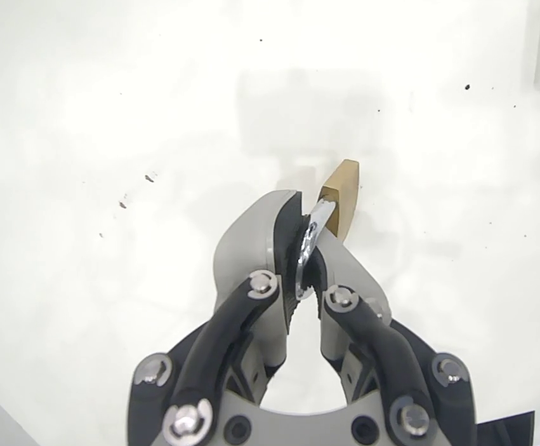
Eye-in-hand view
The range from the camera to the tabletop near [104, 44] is 148 mm.
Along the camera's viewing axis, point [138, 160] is 169 mm out.
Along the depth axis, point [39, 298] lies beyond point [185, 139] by 57 mm.
